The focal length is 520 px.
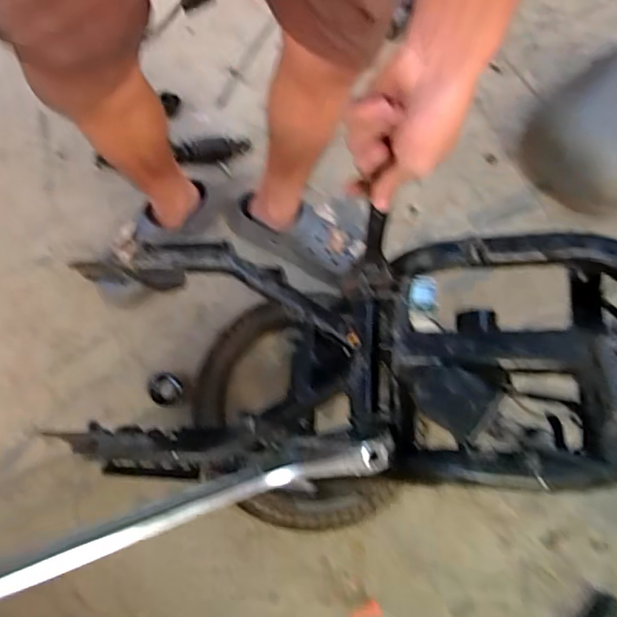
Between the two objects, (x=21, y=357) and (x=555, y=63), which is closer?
(x=21, y=357)

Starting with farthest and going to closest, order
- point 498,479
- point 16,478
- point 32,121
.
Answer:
point 32,121, point 16,478, point 498,479

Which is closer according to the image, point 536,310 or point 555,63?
point 536,310

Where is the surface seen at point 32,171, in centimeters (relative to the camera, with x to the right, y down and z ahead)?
(-53.1, -26.4, 98.2)

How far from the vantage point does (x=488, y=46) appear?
0.34m

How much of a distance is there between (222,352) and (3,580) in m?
0.53

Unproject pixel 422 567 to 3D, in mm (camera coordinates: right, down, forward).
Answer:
(174, 397, 810)

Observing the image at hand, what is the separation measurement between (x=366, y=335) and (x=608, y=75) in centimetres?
91.8

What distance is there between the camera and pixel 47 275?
90.5 cm

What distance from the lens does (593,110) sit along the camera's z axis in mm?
1074

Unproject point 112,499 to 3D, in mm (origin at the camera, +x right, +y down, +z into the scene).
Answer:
(-302, 295, 788)

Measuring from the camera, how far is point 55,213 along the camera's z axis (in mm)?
956

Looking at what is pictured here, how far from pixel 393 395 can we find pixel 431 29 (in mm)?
292

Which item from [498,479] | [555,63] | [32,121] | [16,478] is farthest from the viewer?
[555,63]

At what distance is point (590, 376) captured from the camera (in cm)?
42.3

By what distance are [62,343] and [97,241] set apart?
0.655 ft

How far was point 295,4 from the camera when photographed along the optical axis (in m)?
0.53

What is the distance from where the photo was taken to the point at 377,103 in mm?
387

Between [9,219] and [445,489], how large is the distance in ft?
2.96

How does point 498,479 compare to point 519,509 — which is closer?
point 498,479

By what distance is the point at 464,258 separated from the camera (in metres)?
0.49

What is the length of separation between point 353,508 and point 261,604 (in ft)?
0.67

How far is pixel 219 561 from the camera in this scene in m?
0.79
